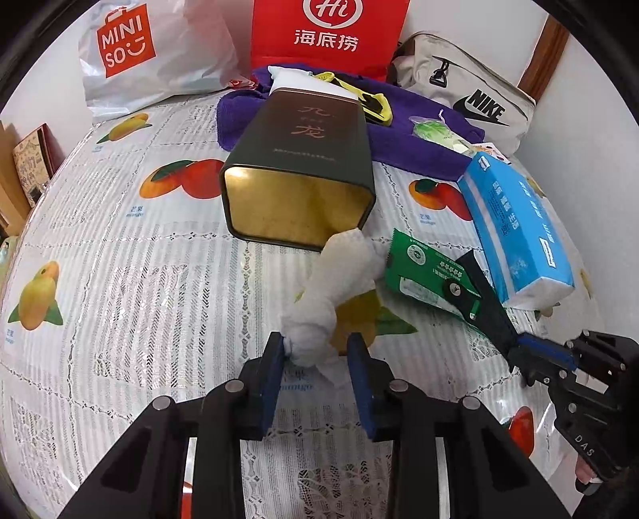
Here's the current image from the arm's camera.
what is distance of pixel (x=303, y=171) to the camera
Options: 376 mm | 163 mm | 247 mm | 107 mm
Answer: 107 mm
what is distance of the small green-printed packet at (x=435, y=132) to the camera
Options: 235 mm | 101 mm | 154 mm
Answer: 235 mm
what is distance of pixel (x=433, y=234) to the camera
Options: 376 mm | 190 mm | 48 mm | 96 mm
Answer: 190 mm
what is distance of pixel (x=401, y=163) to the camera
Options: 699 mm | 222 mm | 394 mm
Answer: 222 mm
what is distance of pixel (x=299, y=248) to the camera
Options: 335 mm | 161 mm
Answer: 161 mm
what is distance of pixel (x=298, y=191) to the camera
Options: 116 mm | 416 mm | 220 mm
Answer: 116 mm
